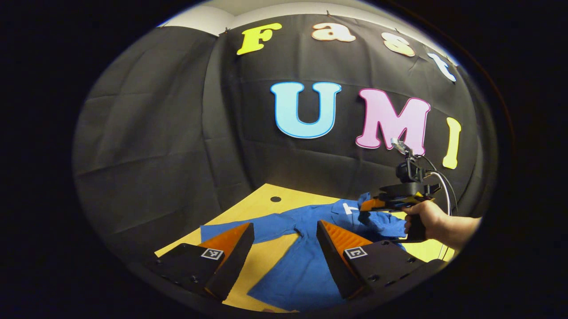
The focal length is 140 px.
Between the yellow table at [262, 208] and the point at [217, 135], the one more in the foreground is the yellow table at [262, 208].
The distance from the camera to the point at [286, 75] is 570 mm.
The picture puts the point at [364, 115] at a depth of 509 mm.
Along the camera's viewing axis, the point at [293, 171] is 745 mm out.
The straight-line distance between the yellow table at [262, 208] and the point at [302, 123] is 472 mm.
